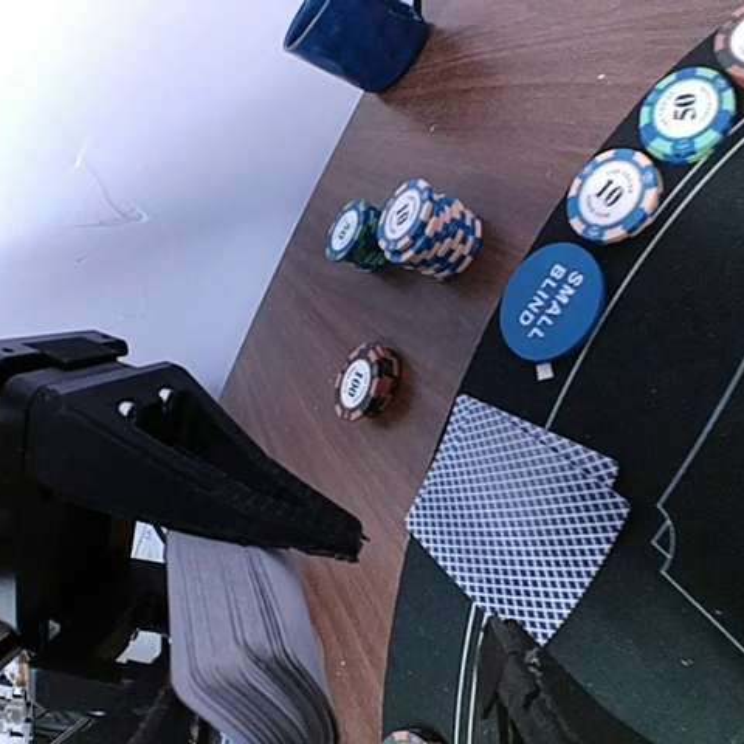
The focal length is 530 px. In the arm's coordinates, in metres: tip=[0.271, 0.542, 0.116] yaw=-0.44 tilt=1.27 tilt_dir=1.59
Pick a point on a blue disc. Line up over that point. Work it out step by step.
Blue disc: at (557, 290)
Going straight down, the gripper lands at: (350, 649)
Gap right in the picture ≈ 0.021 m
Gap up in the picture ≈ 0.123 m
Picture right, in the arm's axes = (cos(yaw), sin(yaw)) = (cos(-0.44), sin(-0.44)) = (0.905, -0.426)
Picture up, in the arm's axes = (-sin(yaw), cos(yaw)) = (0.426, 0.905)
Move = gap right * picture right + gap up * picture up = 0.021 * (0.905, -0.426) + 0.123 * (0.426, 0.905) = (0.071, 0.102) m
Goal = tip + move = (0.271, 0.542) + (0.071, 0.102) = (0.342, 0.644) m
Length of the move = sqrt(0.071^2 + 0.102^2) = 0.124 m
Lined up before moving (within 0.02 m)? 0.124 >= 0.02, so no
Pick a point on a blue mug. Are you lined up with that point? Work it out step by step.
Blue mug: at (368, 42)
Going straight down, the gripper lands at: (350, 649)
Gap right in the picture ≈ -0.016 m, after correcting for the viewing angle (in raw pixels, the point is right of the landing spot)
Gap up in the picture ≈ 0.388 m
Picture right, in the arm's axes = (cos(yaw), sin(yaw)) = (cos(-0.44), sin(-0.44)) = (0.905, -0.426)
Picture up, in the arm's axes = (-sin(yaw), cos(yaw)) = (0.426, 0.905)
Move = gap right * picture right + gap up * picture up = -0.016 * (0.905, -0.426) + 0.388 * (0.426, 0.905) = (0.151, 0.358) m
Goal = tip + move = (0.271, 0.542) + (0.151, 0.358) = (0.422, 0.900) m
Length of the move = sqrt(0.151^2 + 0.358^2) = 0.389 m
Lined up (within 0.02 m)? 0.389 >= 0.02, so no
